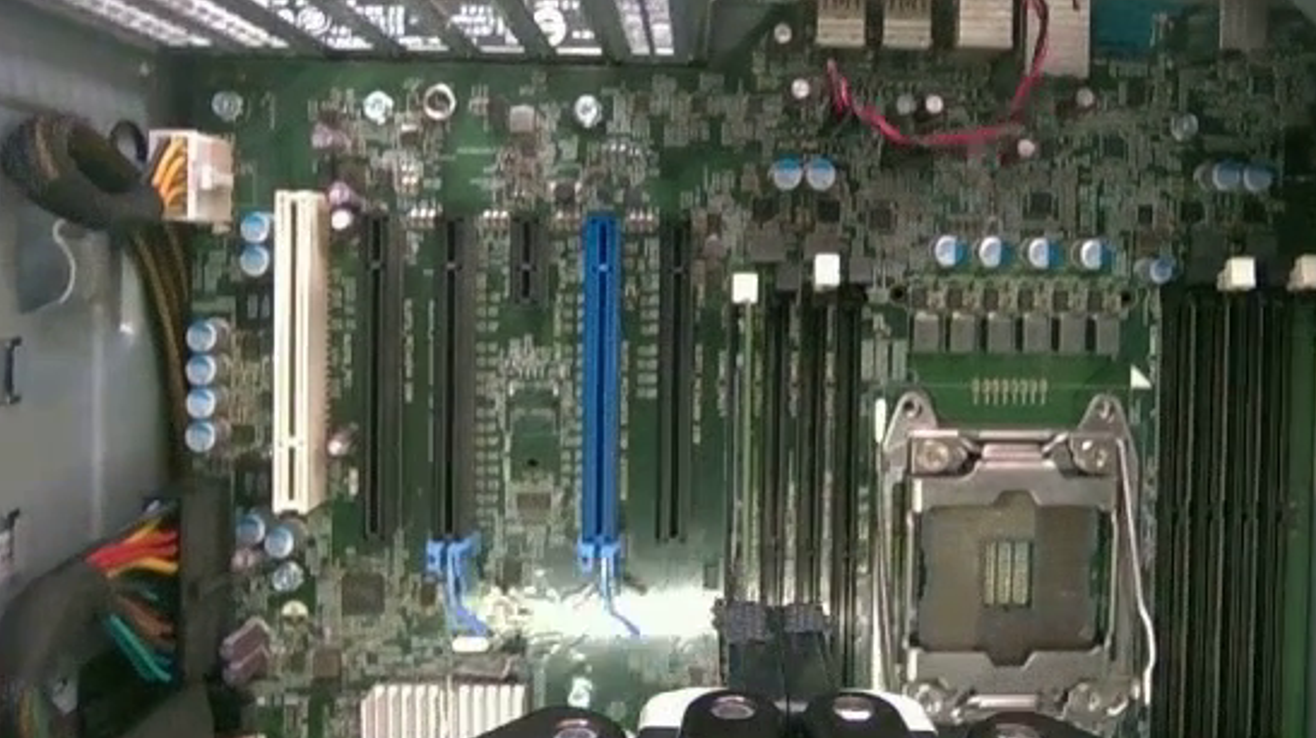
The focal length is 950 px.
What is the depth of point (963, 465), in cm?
27.0
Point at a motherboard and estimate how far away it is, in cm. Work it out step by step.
Position in the image: (590, 366)
Edges: (188, 441), (1161, 357)
Size in the image = sqrt((1161 - 188)^2 + (441 - 357)^2) = 977 px
Actual size ≈ 27.6 cm
Distance = focal length * actual size / size in the image = 950 * 27.6 / 977 = 26.8 cm
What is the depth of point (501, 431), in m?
0.269
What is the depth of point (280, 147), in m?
0.265
